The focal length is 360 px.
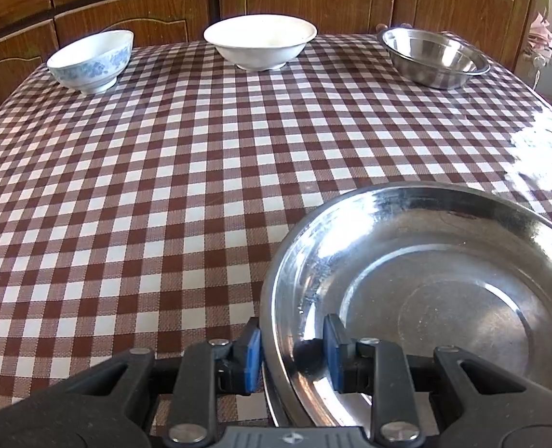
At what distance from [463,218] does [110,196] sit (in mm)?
285

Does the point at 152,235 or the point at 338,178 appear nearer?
the point at 152,235

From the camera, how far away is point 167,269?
243 mm

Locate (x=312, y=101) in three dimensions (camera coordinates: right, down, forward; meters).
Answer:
(0.041, -0.143, 0.401)

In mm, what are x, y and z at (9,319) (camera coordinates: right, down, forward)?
(-204, 69, 211)

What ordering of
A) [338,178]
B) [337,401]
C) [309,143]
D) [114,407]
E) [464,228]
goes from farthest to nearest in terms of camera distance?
[309,143] > [338,178] > [464,228] > [337,401] > [114,407]

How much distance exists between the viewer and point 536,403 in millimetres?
55

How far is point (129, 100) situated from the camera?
1.385ft

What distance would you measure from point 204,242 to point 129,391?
0.191m

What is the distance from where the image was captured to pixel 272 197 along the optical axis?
28.8 centimetres

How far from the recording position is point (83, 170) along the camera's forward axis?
0.326 meters

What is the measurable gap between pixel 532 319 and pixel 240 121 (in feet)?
1.059

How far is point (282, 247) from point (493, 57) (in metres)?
0.909

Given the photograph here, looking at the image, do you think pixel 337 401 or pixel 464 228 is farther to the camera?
pixel 464 228

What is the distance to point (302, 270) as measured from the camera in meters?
0.181

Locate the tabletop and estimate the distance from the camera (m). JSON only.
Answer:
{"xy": [152, 185], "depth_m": 0.306}

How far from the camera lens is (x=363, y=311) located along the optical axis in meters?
0.180

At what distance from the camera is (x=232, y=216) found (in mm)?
275
